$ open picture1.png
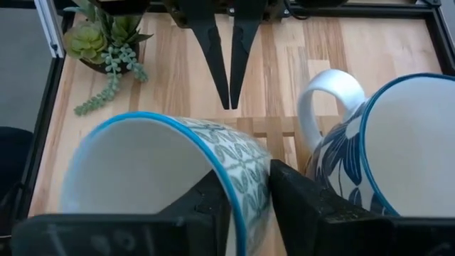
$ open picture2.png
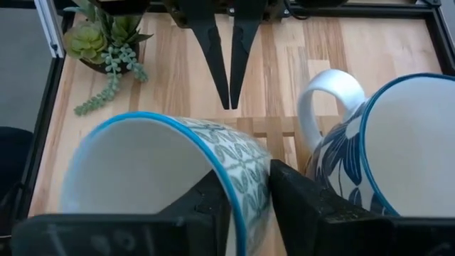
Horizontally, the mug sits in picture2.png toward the left.
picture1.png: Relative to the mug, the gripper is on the right.
